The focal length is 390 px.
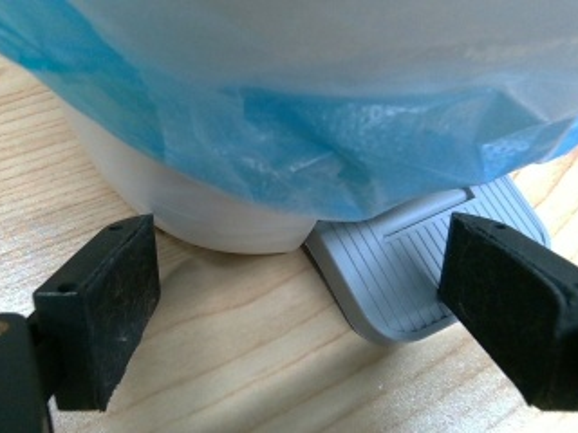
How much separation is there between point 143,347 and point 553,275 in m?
0.087

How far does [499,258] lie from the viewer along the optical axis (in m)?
0.076

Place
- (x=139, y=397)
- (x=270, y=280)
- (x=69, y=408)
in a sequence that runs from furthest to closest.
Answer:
1. (x=270, y=280)
2. (x=139, y=397)
3. (x=69, y=408)

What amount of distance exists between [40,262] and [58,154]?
3.6cm

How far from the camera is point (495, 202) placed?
109 mm

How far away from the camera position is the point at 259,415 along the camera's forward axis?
0.092 meters

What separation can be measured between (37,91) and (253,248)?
0.308 feet

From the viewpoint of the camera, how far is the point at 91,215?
0.357 feet

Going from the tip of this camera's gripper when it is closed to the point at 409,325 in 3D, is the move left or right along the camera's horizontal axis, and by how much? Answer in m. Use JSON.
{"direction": "right", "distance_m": 0.030}

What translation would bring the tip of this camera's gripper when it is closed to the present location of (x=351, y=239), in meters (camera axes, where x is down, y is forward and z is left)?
(-0.001, -0.005, -0.016)

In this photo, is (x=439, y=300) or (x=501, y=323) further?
(x=439, y=300)

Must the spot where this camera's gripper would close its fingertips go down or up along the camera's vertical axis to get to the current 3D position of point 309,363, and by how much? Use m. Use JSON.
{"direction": "down", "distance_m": 0.030}

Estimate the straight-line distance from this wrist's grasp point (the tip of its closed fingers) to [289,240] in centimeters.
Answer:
0.6

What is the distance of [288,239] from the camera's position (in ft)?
0.351

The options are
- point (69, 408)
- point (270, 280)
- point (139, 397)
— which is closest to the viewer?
point (69, 408)

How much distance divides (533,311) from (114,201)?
0.104 metres

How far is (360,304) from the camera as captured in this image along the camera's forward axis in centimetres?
10.3

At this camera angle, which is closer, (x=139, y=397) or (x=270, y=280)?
(x=139, y=397)

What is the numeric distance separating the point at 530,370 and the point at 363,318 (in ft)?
0.131

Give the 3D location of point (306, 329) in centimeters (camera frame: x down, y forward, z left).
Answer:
(3.0, 10.6, -0.4)

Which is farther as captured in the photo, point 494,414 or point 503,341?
point 494,414

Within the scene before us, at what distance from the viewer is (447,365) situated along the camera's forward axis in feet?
0.358

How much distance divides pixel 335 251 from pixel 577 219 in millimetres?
99

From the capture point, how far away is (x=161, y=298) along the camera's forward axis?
3.99 inches

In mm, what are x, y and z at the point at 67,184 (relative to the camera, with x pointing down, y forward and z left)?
(-9, 112, 66)

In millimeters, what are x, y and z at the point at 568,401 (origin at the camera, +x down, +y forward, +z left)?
(30, 67, -45)

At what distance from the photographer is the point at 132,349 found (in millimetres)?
76
